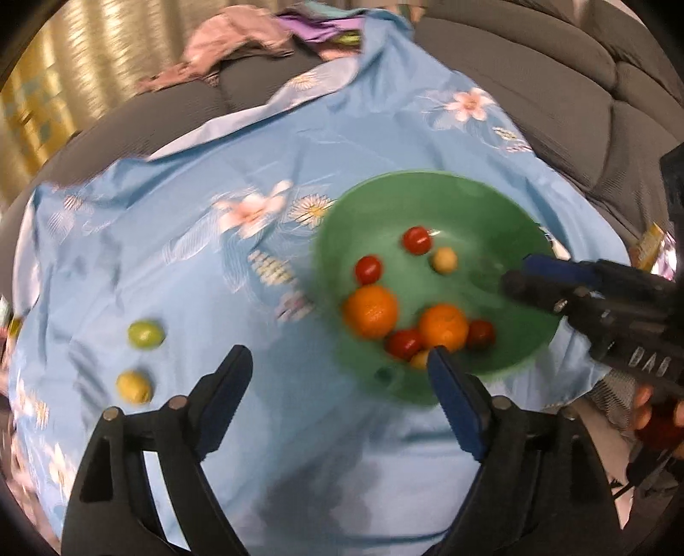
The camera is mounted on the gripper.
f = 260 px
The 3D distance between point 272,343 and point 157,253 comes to 192 millimeters.
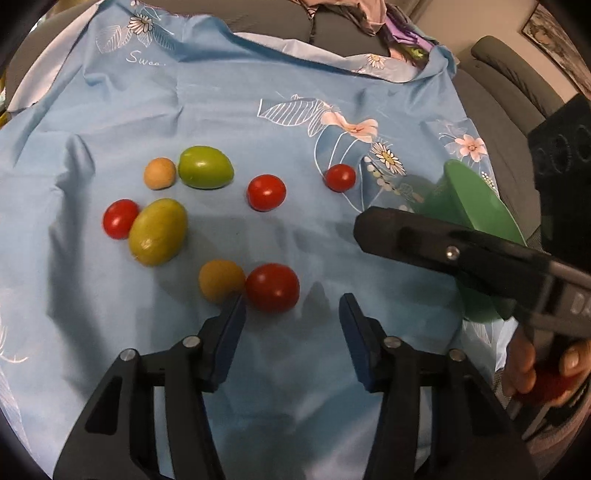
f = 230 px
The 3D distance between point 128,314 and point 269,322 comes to 90 millimeters.
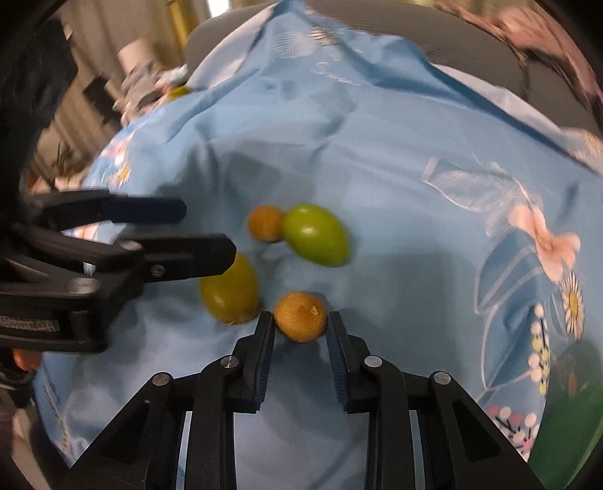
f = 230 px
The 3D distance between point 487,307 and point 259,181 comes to 197 millimeters.
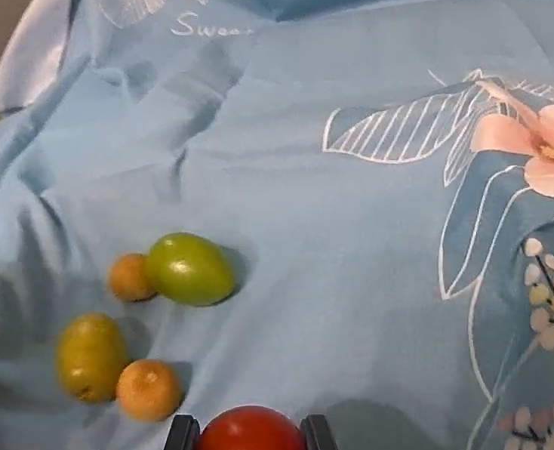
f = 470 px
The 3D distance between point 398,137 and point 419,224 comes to 51 millimeters.
